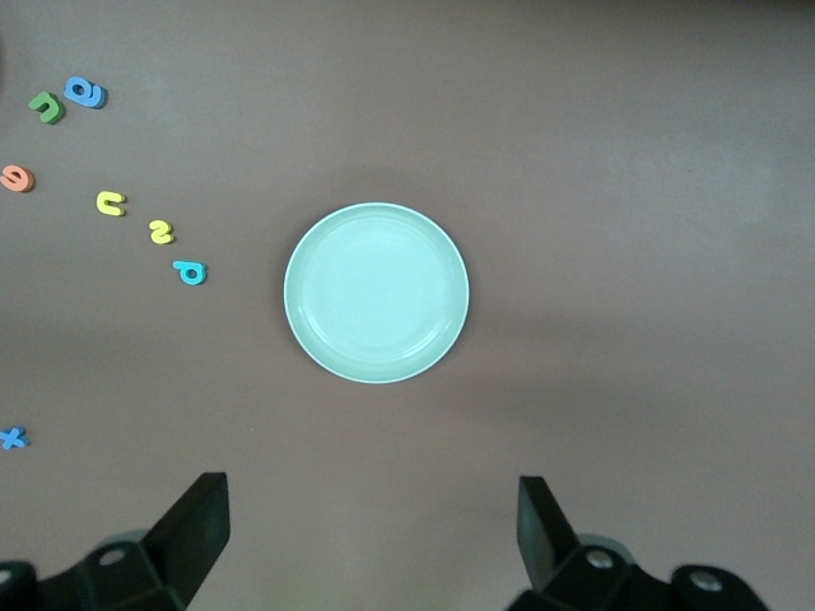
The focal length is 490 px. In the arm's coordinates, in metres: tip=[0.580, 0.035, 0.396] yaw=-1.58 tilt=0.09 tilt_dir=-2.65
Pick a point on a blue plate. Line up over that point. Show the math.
Blue plate: pixel (377, 287)
Going straight down, the gripper lands at: (381, 292)
Error right in the picture ~ -0.004 m
Error up in the picture ~ 0.006 m
Picture right, in the arm's axes = (cos(yaw), sin(yaw)) = (cos(-1.58), sin(-1.58)) = (-0.009, -1.000)
Picture up, in the arm's axes = (-sin(yaw), cos(yaw)) = (1.000, -0.009)
Move = error right * picture right + error up * picture up = -0.004 * (-0.009, -1.000) + 0.006 * (1.000, -0.009) = (0.006, 0.004) m
Target = tip + move = (0.580, 0.035) + (0.006, 0.004) = (0.586, 0.039) m
Length of the move = sqrt(0.006**2 + 0.004**2) = 0.007 m
Lined up already (within 0.02 m)? 0.007 < 0.02, so yes
